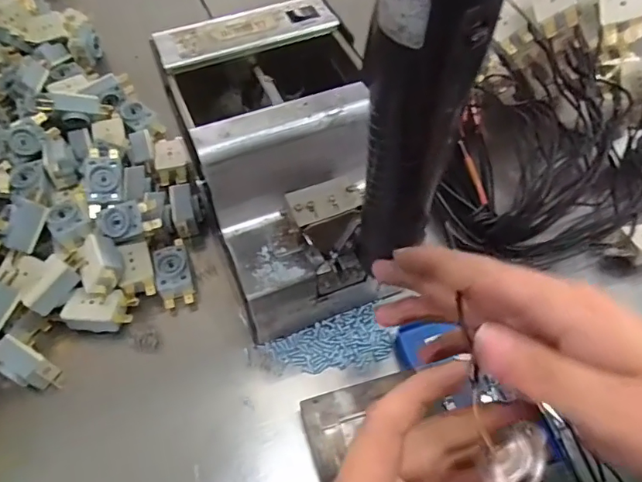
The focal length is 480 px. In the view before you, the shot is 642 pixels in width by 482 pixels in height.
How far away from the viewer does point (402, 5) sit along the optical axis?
146 mm

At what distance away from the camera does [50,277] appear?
13.24 inches

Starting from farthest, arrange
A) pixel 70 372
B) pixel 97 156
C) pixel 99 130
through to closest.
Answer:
pixel 99 130, pixel 97 156, pixel 70 372

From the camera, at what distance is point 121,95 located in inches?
18.87

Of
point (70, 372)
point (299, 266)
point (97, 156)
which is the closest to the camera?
point (299, 266)

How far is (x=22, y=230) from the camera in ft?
1.152

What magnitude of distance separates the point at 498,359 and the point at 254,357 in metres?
0.197

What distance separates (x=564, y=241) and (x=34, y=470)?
1.345 feet

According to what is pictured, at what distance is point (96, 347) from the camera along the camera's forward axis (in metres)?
0.352

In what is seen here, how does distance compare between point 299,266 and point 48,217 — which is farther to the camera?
point 48,217

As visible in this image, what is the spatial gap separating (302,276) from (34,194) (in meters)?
0.231

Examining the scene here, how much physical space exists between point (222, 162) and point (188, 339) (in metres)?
0.152

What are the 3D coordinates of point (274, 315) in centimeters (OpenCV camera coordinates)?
(-3.1, 4.9, 31.5)

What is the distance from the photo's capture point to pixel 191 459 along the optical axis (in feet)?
1.003

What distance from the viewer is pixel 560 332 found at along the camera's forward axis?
0.195 m

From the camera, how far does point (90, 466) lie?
30.6 centimetres

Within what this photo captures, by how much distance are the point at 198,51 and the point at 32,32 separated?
29.7cm

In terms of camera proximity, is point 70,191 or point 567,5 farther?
point 70,191

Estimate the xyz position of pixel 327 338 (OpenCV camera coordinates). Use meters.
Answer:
(0.004, 0.071, 0.350)

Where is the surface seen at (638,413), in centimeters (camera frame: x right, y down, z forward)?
(11.5, 6.3, 17.6)

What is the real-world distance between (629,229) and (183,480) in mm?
370

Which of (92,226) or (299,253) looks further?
(92,226)

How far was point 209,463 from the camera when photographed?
305 millimetres
